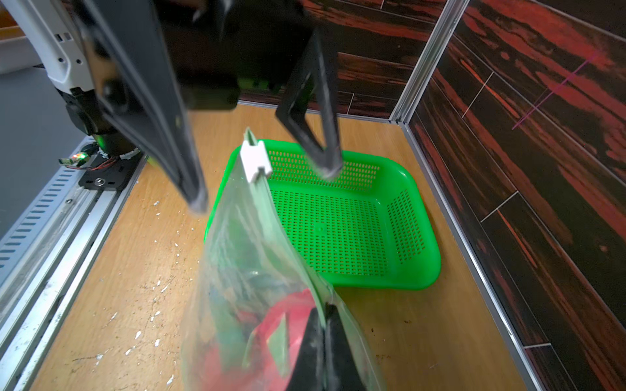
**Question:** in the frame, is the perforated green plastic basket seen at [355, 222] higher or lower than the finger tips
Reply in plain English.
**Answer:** The perforated green plastic basket seen at [355, 222] is higher in the frame.

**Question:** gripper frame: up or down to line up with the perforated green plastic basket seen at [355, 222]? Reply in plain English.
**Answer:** It's down.

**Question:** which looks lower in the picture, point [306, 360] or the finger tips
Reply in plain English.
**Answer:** In the picture, point [306, 360] appears lower than the finger tips.

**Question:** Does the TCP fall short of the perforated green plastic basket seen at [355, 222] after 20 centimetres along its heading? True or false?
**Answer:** true

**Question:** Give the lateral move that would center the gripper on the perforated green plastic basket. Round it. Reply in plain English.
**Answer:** 8 centimetres right.

